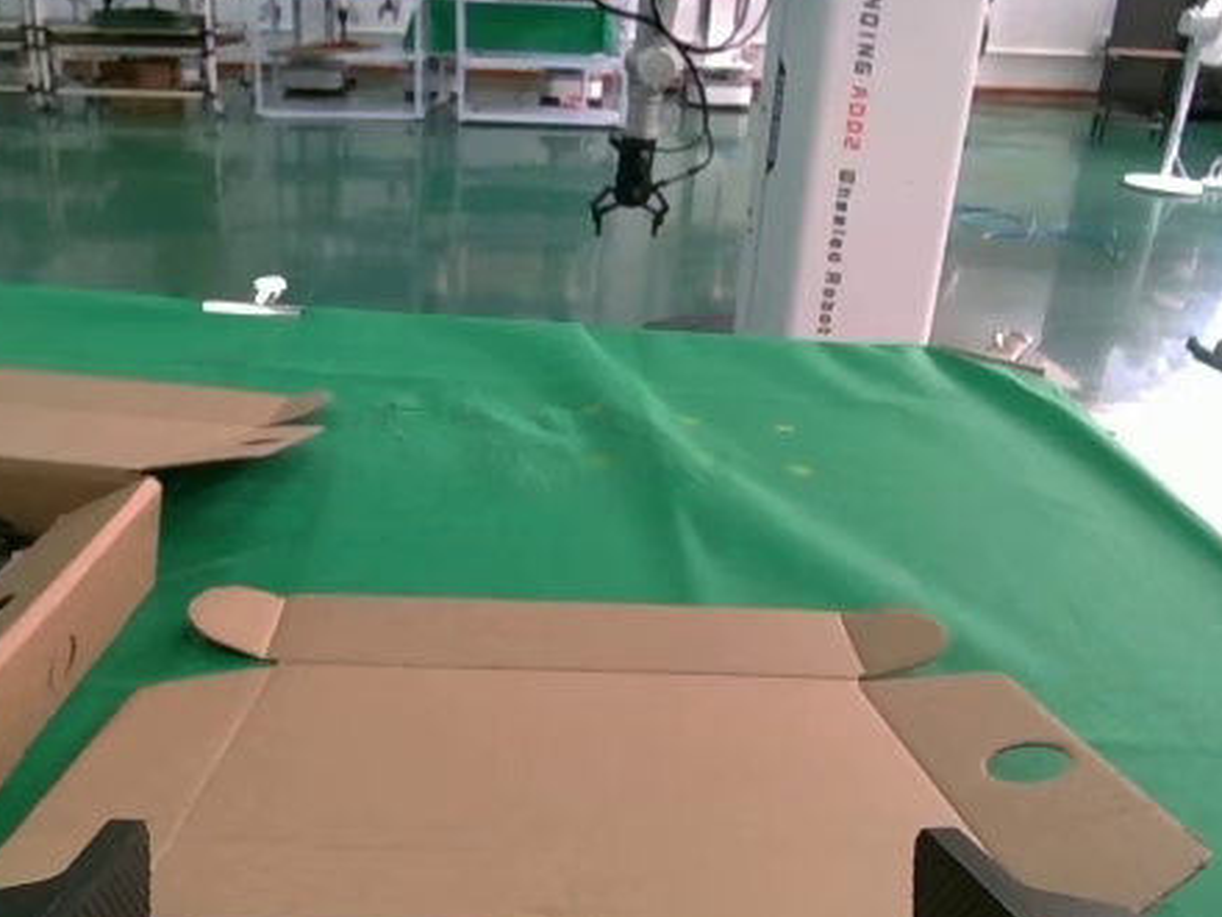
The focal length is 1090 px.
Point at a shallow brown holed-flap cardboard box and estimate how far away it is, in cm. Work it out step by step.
Pixel: (642, 798)
Endpoints: (62, 780), (1167, 817)
Span in pixels = √((1167 - 62)² + (817 - 780)²) = 1106 px
Actual span ≈ 33.5 cm
Depth = focal length × actual span / span in pixels = 1090 × 33.5 / 1106 = 33.0 cm
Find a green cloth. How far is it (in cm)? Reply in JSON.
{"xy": [520, 459], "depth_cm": 58.0}
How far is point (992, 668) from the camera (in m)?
0.418
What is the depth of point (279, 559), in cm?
47.5
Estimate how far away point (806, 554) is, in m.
0.496
